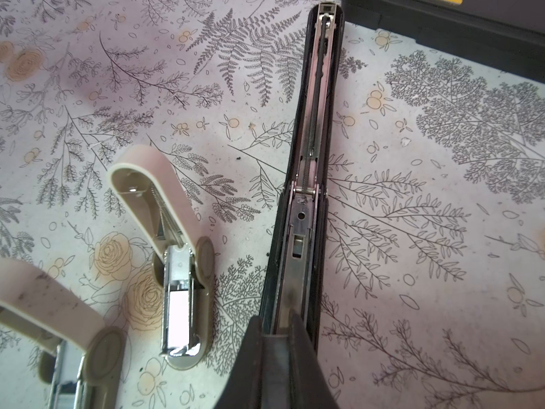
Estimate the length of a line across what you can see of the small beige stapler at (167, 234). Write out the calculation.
Physical size ≈ 10.8 cm
Opposite edges: (140, 144), (203, 356)
Apparent size = √((203 - 140)² + (356 - 144)²) = 221 px
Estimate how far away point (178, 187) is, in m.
0.112
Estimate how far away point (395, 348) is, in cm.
12.4
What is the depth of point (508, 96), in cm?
16.4
